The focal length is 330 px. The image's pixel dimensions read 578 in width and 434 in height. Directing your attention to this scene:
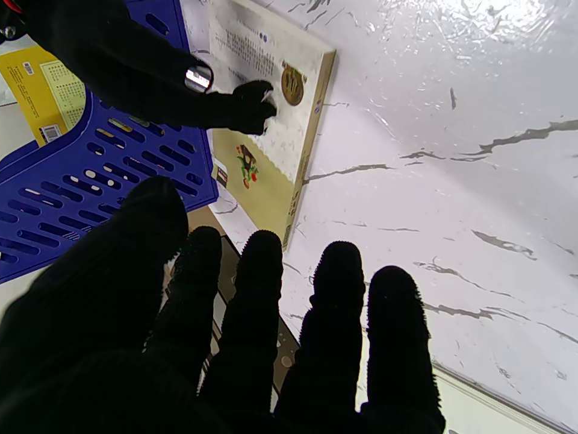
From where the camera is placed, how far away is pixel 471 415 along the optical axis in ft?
0.72

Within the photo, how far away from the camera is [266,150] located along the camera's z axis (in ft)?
1.01

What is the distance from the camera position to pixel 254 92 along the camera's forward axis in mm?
267

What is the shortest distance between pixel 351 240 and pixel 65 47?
242 millimetres

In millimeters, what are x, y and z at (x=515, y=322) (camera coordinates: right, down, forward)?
(109, 52, 176)

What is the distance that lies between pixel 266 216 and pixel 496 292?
21.7 centimetres

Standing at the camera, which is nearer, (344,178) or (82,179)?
(344,178)

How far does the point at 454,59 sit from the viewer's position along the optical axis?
0.507 feet

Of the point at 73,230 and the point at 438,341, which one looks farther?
the point at 73,230

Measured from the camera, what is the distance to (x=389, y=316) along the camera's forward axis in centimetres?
11.8

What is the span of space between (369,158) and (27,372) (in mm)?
201

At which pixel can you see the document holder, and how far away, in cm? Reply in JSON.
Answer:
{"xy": [95, 174], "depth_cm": 36.8}

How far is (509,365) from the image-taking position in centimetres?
18.7

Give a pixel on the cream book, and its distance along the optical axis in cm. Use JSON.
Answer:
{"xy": [275, 120], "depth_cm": 27.9}

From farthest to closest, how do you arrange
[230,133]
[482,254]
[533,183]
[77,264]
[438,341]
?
[230,133] → [438,341] → [482,254] → [533,183] → [77,264]

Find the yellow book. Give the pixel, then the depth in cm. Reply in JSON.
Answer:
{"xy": [41, 90], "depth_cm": 40.6}

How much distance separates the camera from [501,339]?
0.18 meters

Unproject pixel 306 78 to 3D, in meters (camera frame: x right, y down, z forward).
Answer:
(0.010, -0.095, 0.233)

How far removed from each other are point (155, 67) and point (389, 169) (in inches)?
6.27

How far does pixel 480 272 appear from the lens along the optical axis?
18.2 cm
